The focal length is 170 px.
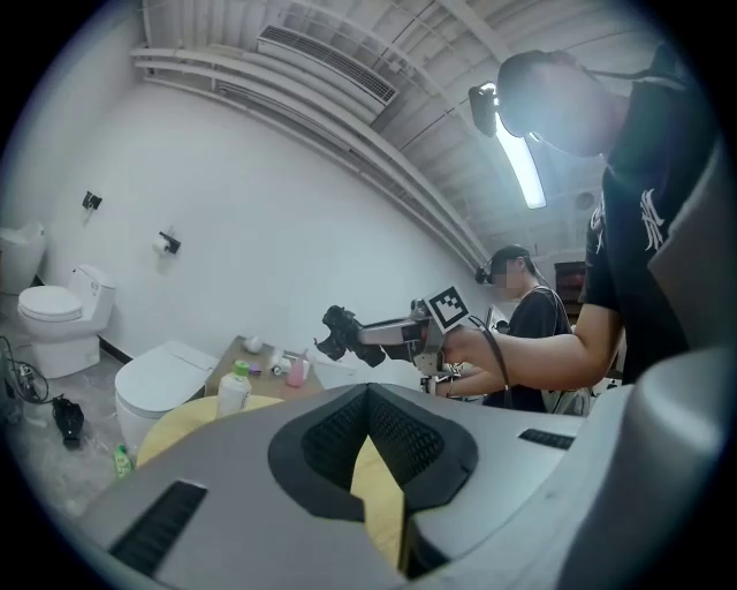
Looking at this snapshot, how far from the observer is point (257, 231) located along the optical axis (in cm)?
118.4

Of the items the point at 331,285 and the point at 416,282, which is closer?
the point at 331,285

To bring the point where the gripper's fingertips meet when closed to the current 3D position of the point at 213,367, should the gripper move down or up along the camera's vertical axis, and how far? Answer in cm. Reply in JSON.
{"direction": "down", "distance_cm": 37.0}

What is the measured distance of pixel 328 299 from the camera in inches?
59.03

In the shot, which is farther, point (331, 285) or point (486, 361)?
point (331, 285)

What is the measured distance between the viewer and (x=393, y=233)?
1868 mm

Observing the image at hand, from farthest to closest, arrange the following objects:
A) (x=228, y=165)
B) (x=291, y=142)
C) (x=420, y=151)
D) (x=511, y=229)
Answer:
1. (x=511, y=229)
2. (x=420, y=151)
3. (x=291, y=142)
4. (x=228, y=165)

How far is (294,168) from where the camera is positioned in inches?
51.19

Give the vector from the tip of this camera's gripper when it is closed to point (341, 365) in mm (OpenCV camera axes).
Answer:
(-214, 495, 1171)

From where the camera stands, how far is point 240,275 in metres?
1.131

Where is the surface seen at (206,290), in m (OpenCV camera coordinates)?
(-1.174, -0.029, 1.001)

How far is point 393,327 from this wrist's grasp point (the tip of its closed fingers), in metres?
0.155

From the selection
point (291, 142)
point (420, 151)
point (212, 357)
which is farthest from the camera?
point (420, 151)

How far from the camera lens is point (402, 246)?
193.2cm

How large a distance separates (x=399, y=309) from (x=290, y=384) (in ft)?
4.486

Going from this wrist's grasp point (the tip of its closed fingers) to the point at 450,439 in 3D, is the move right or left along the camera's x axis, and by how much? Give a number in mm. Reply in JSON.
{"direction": "right", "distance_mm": 24}

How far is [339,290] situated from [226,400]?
4.392ft

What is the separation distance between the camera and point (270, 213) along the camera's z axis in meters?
1.227

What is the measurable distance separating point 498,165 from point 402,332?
190.3 centimetres

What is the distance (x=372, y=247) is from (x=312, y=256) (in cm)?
62.0

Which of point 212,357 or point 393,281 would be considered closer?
point 212,357

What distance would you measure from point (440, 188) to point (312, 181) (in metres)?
1.448

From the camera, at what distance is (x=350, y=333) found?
11.30 inches

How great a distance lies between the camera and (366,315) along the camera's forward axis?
1695mm

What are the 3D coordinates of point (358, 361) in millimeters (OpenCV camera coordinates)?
(-93, 652, 1646)

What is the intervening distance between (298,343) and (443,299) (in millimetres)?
1363

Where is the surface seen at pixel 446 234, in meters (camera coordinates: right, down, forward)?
(1.023, -0.793, 2.108)
